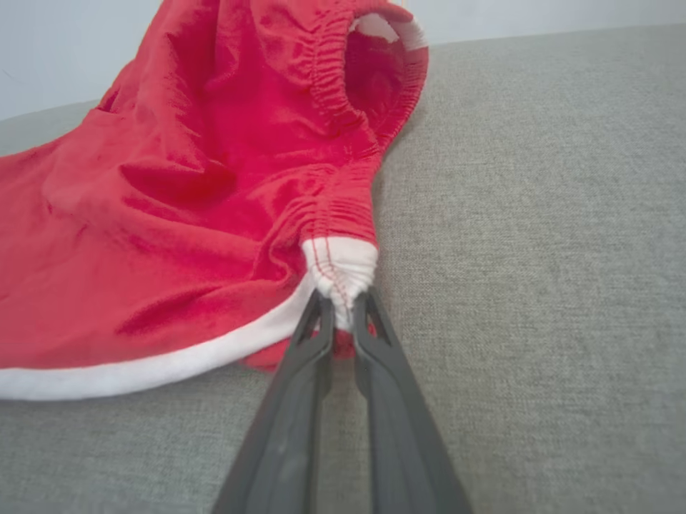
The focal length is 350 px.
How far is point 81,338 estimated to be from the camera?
136 mm

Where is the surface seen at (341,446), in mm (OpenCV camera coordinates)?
(0, 58, 102)

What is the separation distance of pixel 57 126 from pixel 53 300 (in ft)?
0.852

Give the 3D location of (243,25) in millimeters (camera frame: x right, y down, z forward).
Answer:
(-47, -109, 173)

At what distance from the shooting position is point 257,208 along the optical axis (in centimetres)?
15.7

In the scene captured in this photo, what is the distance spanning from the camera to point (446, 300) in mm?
125

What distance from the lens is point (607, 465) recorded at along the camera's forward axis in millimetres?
85

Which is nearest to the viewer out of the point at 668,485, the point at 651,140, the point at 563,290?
the point at 668,485

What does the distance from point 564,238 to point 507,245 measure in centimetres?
2.1

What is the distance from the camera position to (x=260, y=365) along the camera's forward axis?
122 mm

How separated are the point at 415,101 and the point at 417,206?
0.074 m

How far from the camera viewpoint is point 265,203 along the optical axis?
0.500 ft

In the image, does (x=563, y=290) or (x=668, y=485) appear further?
(x=563, y=290)

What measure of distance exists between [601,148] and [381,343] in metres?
0.158

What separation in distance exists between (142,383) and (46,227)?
12.6 cm

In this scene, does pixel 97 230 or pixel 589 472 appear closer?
pixel 589 472

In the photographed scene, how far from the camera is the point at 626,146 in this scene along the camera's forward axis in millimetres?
161

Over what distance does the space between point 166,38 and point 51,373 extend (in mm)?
154

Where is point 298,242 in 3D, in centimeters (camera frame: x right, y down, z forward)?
(-1.5, -0.5, 12.2)

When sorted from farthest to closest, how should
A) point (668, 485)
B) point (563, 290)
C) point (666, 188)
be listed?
point (666, 188)
point (563, 290)
point (668, 485)

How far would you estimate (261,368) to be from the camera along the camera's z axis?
0.124 metres

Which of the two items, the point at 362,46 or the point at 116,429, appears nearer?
the point at 116,429

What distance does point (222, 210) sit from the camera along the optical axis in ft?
0.559
